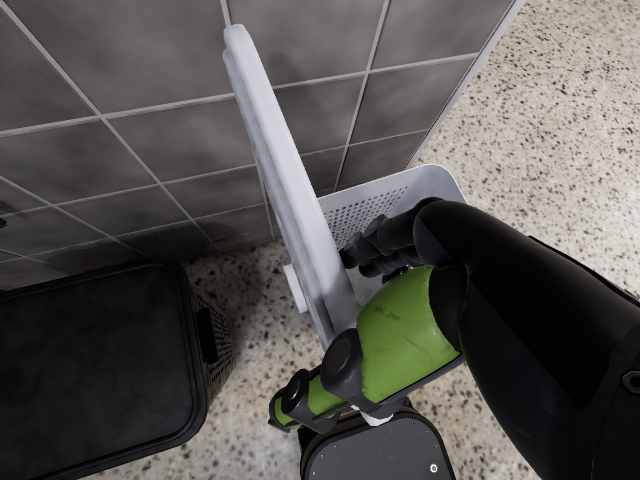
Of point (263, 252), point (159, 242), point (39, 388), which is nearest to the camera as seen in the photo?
point (39, 388)

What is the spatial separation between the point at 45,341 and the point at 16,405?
0.323ft

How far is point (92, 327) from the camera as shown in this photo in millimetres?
535

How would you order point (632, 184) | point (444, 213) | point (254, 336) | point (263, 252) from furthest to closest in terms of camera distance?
1. point (632, 184)
2. point (263, 252)
3. point (254, 336)
4. point (444, 213)

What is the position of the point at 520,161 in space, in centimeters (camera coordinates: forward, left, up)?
(141.3, -91.1, 35.7)

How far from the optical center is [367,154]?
76.8 centimetres

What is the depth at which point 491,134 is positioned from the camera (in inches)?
56.89

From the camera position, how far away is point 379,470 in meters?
0.80

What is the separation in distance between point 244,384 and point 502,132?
60.68 inches

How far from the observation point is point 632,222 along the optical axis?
4.477ft

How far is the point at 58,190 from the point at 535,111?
1.87 m

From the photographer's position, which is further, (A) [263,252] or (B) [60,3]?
(A) [263,252]

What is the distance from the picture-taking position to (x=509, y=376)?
6.0cm

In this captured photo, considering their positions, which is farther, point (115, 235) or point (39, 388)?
point (115, 235)

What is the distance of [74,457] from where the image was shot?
47.9cm

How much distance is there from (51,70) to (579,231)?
1.73m

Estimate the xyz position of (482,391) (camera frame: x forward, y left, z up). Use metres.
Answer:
(0.068, -0.036, -0.033)

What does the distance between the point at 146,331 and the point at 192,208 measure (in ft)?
1.12

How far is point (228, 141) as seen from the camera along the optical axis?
57.5 centimetres

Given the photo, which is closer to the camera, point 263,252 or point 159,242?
point 159,242

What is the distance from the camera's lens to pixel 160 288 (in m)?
0.56

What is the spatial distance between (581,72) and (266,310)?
1968 millimetres

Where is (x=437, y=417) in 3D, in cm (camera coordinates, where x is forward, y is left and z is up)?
(107.2, -40.5, -61.2)
